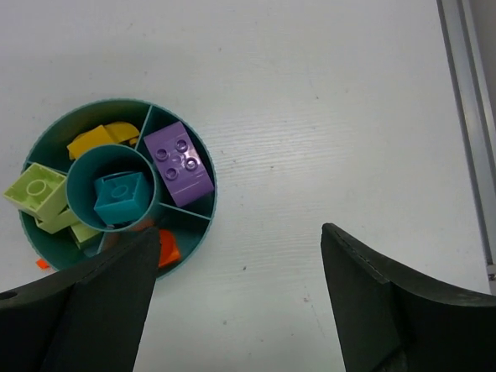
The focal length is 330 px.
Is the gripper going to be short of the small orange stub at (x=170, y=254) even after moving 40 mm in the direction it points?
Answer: yes
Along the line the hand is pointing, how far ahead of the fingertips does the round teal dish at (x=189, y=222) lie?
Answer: roughly 85 mm
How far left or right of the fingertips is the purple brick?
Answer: 55 mm to the left
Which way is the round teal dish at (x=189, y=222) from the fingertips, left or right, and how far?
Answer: 49 mm to the left
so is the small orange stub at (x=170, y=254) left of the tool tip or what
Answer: yes
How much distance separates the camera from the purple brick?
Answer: roughly 249 mm
